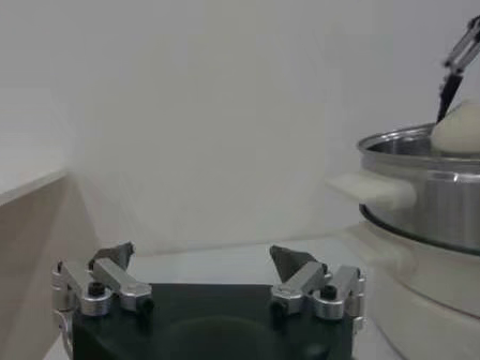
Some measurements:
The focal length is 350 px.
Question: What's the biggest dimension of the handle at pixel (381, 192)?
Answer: 8.2 cm

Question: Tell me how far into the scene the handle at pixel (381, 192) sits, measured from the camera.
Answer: 31.5 cm

